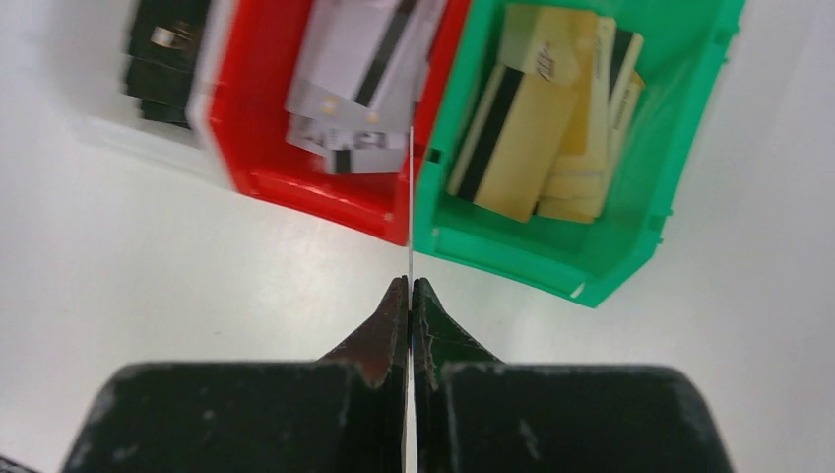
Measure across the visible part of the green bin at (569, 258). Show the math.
Real size ~ 11.7 cm
Edges: (449, 83), (684, 159)
Apparent size = sqrt((684 - 449)**2 + (159 - 83)**2) = 247 px
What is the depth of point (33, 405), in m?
0.353
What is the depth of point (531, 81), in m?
0.257
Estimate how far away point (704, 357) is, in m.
0.276
